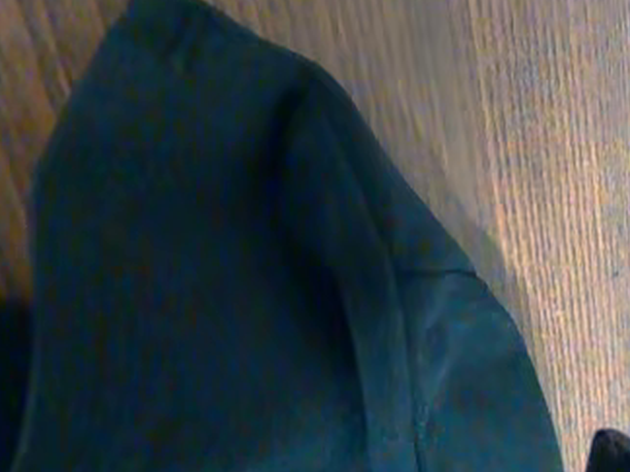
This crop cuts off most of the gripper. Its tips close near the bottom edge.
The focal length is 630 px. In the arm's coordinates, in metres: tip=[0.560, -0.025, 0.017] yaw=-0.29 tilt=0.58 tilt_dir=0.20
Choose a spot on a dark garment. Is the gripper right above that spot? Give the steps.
Dark garment: at (257, 420)
Where the gripper would land: (259, 413)
Offset right in the picture ~ 0.000 m
Offset up in the picture ~ -0.002 m
Picture right, in the arm's axes = (cos(yaw), sin(yaw)) = (cos(-0.29), sin(-0.29)) = (0.958, -0.286)
Picture up, in the arm's axes = (-sin(yaw), cos(yaw)) = (0.286, 0.958)
Move = offset right * picture right + offset up * picture up = 0.000 * (0.958, -0.286) + (-0.002) * (0.286, 0.958) = (-0.001, -0.002) m
Target = tip + move = (0.560, -0.025) + (-0.001, -0.002) = (0.559, -0.027) m
Length of the move = sqrt((-0.001)**2 + (-0.002)**2) = 0.002 m
Lined up (within 0.02 m)? 0.002 < 0.02, so yes
